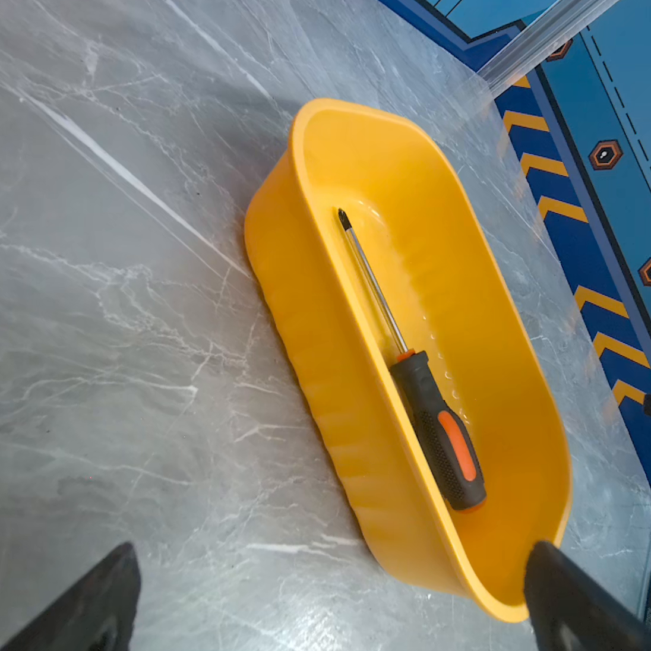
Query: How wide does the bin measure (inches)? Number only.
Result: 9.2
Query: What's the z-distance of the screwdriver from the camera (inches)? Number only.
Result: 9.7
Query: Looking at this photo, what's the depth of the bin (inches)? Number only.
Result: 7.4
